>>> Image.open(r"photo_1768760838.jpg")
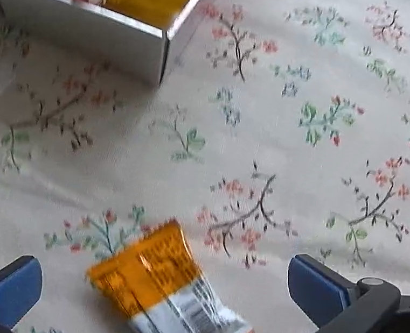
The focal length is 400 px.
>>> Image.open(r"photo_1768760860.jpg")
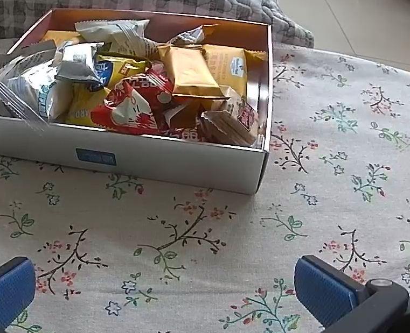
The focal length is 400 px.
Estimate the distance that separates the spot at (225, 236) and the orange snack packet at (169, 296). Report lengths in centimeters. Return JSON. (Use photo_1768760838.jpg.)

{"result_cm": 4.7}

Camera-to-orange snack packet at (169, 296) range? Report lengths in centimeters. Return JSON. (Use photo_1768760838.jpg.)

{"result_cm": 17.9}

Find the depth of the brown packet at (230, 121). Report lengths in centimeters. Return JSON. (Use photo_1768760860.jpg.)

{"result_cm": 28.0}

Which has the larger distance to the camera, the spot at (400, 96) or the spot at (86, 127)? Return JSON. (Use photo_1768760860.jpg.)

{"result": "spot at (400, 96)"}

